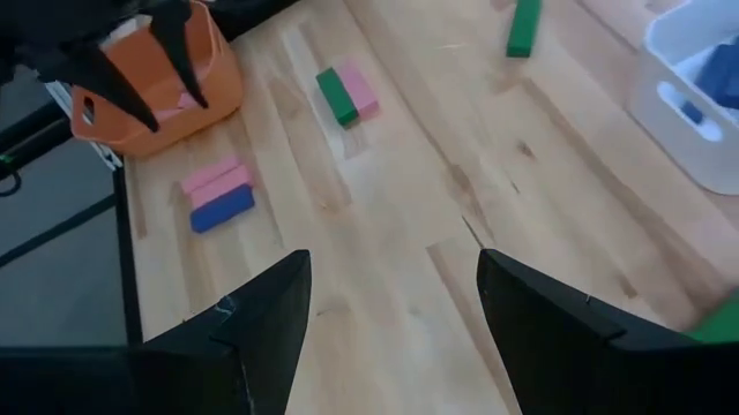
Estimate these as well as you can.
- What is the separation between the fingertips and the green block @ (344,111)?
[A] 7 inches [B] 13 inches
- [B] 13 inches
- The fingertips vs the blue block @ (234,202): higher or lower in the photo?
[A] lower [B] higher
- [A] lower
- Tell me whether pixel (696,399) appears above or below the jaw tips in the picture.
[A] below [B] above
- [A] below
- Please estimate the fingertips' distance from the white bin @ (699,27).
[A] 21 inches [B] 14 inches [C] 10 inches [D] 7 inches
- [B] 14 inches
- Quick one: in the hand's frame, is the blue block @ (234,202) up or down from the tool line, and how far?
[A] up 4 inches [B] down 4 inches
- [B] down 4 inches
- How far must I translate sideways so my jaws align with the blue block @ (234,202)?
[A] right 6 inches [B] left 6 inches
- [B] left 6 inches
